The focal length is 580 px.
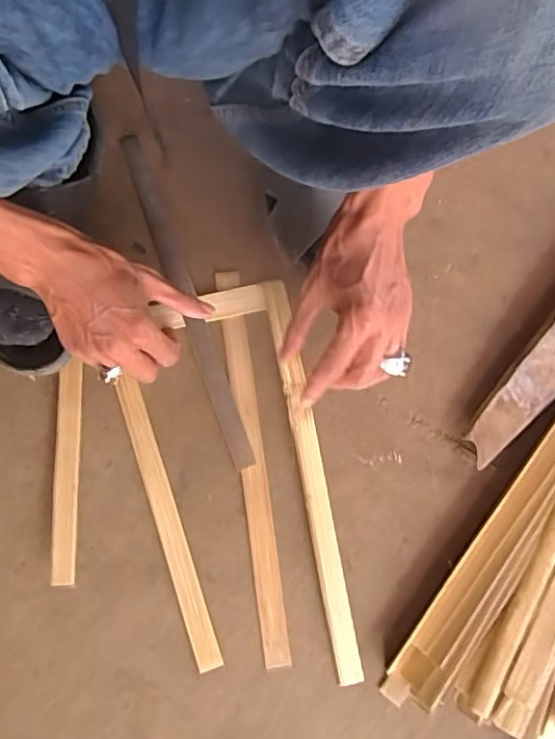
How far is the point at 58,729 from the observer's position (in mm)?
453

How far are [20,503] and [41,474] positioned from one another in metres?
0.029

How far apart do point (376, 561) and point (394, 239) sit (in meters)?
0.266

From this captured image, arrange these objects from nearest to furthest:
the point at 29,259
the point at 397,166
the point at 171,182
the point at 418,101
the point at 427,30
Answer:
1. the point at 427,30
2. the point at 418,101
3. the point at 397,166
4. the point at 29,259
5. the point at 171,182

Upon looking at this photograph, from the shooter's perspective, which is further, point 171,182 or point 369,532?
point 171,182

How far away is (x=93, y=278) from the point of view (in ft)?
1.381

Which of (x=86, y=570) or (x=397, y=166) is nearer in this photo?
(x=397, y=166)

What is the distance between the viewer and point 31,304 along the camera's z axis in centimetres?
47.5

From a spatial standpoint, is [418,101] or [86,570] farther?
[86,570]

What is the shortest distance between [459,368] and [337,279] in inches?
6.68

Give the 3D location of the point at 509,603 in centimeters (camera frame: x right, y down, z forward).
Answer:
(18.3, 18.7, 47.2)

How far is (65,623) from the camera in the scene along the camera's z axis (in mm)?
469

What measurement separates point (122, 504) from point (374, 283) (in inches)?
10.99

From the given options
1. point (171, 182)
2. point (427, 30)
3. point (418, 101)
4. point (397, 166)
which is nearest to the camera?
point (427, 30)

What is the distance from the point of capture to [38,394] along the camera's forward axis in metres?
0.505

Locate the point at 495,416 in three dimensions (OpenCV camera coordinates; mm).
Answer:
(186, 40, 507)

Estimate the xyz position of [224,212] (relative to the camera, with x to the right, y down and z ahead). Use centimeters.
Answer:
(-5.4, -15.6, 57.1)

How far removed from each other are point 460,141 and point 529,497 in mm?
349

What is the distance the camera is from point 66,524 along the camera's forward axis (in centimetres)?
47.1

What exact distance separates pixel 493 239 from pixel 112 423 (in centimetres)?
39.7

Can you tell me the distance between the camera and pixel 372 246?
0.420 meters

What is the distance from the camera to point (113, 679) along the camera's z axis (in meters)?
0.460

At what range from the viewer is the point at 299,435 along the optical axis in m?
0.507
